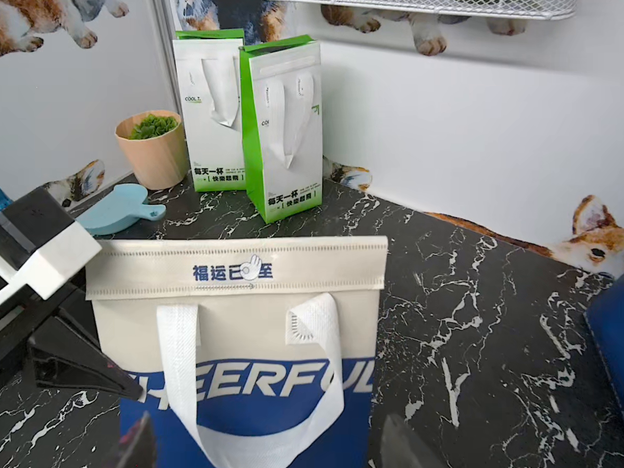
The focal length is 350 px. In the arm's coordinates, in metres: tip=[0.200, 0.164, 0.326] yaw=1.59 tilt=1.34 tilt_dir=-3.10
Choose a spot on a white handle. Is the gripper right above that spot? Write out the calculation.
White handle: pixel (238, 455)
Where the gripper would land: below the picture
Offset right in the picture: about -0.041 m
Offset up in the picture: about 0.065 m
Picture right, in the arm's axes = (cos(yaw), sin(yaw)) = (cos(1.59), sin(1.59)) = (-0.019, 1.000)
Picture up, in the arm's axes = (-sin(yaw), cos(yaw)) = (-1.000, -0.019)
Move = offset right * picture right + offset up * picture up = -0.041 * (-0.019, 1.000) + 0.065 * (-1.000, -0.019) = (-0.064, -0.042) m
Target = tip + move = (0.200, 0.164) + (-0.064, -0.042) = (0.136, 0.122) m
Length of the move = sqrt((-0.064)^2 + (-0.042)^2) = 0.077 m
Lined up (within 0.02 m)? 0.077 >= 0.02, so no
